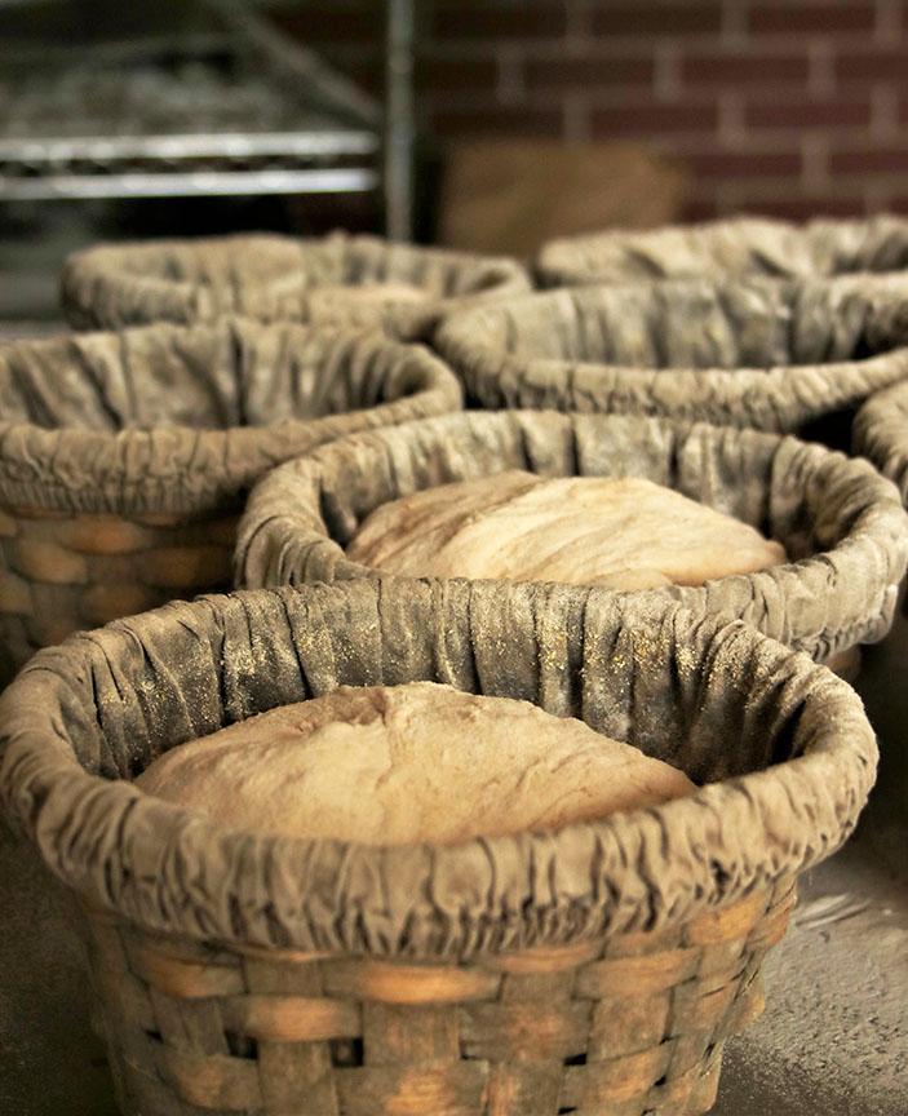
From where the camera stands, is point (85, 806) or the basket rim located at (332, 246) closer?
Point (85, 806)
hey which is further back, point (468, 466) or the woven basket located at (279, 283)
The woven basket located at (279, 283)
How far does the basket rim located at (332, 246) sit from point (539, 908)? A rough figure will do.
61 cm
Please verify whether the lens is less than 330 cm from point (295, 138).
Yes
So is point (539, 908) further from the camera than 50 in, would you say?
No
